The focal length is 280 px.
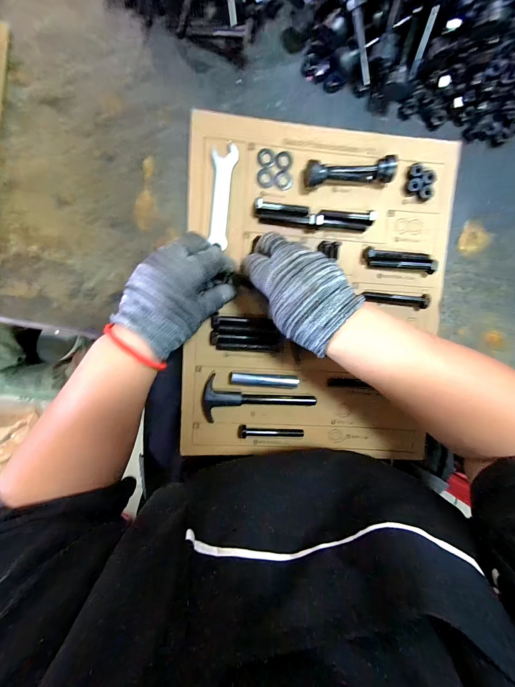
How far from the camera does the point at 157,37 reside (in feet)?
0.958

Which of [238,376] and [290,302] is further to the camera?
[238,376]

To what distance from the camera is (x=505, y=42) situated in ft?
0.933

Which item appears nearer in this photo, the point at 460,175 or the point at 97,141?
the point at 97,141

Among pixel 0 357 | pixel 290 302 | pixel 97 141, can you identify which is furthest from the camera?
pixel 0 357

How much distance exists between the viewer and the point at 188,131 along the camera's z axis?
0.301 metres

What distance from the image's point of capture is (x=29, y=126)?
0.289 meters

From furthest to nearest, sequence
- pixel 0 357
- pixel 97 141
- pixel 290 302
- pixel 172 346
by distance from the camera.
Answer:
pixel 0 357
pixel 97 141
pixel 172 346
pixel 290 302

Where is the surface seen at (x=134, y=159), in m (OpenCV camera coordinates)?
(-0.133, -0.199, 0.304)

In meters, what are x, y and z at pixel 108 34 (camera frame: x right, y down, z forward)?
(-0.155, -0.321, 0.293)

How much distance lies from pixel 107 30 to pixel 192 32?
8.8 centimetres

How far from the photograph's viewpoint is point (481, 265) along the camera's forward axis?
0.349m

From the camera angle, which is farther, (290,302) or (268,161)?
(268,161)

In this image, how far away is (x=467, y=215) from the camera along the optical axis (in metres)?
0.335

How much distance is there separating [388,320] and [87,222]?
327mm

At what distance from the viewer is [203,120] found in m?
0.297

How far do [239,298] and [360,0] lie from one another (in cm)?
29.7

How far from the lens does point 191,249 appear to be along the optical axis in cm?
26.0

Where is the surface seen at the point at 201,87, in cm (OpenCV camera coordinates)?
(-6.0, -27.4, 30.1)

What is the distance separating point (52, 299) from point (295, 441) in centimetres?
32.0

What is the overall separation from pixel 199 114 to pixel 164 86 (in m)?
0.049

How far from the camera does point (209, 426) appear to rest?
33.7cm

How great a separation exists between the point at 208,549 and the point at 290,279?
21.2 centimetres
